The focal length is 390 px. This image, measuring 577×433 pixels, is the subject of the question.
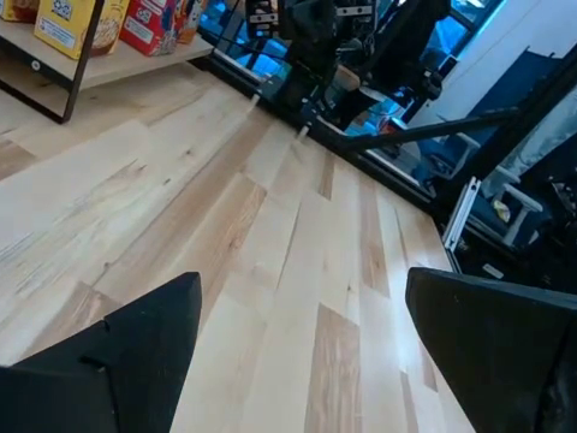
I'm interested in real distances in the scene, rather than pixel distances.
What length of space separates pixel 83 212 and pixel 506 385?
0.285 meters

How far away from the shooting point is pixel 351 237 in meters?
0.536

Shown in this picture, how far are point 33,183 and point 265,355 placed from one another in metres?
0.209

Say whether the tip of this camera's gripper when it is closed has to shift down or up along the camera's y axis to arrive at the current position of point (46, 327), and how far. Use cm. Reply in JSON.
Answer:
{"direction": "down", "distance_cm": 4.0}

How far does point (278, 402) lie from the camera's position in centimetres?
25.1

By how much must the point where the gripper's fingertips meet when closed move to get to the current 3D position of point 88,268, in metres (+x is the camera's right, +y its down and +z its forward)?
(-0.133, 0.014, 0.134)

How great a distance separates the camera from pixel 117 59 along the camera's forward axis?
0.425 m

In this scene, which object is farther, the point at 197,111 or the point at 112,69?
the point at 197,111

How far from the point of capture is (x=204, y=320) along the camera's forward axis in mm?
269

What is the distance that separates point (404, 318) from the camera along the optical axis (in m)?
0.442

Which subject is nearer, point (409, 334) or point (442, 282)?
point (442, 282)

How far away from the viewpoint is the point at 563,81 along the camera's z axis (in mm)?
753

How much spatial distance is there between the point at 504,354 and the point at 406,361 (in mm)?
329

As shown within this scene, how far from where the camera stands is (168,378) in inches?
3.12

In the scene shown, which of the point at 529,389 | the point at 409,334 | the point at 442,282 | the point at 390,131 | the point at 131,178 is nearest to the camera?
the point at 529,389

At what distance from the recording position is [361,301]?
41.6cm

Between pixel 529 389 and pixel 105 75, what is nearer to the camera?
pixel 529 389

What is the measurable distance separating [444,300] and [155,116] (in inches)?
18.04

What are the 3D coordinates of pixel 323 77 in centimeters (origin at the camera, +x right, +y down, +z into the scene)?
(6.1, -24.4, 68.9)

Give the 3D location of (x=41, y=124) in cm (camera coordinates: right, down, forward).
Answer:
(-22.0, -8.2, 33.3)

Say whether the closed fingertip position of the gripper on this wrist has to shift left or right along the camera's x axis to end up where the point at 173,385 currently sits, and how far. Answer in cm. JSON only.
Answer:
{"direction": "left", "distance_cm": 2.9}

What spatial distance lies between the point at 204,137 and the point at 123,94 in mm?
112

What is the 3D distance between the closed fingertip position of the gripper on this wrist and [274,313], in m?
0.215

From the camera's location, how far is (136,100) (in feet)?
1.560

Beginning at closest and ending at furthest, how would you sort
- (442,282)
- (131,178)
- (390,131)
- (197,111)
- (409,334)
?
(442,282) → (131,178) → (409,334) → (197,111) → (390,131)

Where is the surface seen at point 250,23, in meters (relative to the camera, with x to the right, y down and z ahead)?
(-0.056, -0.281, 0.565)

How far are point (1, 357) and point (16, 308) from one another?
29 mm
